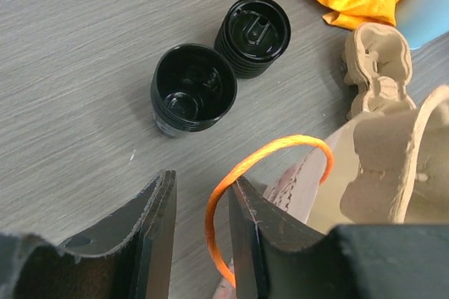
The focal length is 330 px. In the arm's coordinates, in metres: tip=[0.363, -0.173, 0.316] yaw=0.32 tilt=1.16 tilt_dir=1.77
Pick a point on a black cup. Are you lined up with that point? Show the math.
Black cup: pixel (253, 37)
Where the gripper would land if it went straight down: (143, 211)
Offset right in the picture ≈ 0.128 m
Offset up in the picture ≈ 0.225 m
Picture right, in the arm's axes = (cos(yaw), sin(yaw)) = (cos(0.32), sin(0.32)) = (0.949, 0.315)
Picture up, in the arm's axes = (-sin(yaw), cos(yaw)) = (-0.315, 0.949)
Move = offset right × picture right + offset up × picture up = 0.128 × (0.949, 0.315) + 0.225 × (-0.315, 0.949) = (0.051, 0.254) m
Goal = tip + move = (0.363, -0.173) + (0.051, 0.254) = (0.414, 0.081) m
Distance to move = √(0.051² + 0.254²) = 0.259 m
Lined up (within 0.02 m)? 0.259 ≥ 0.02, so no
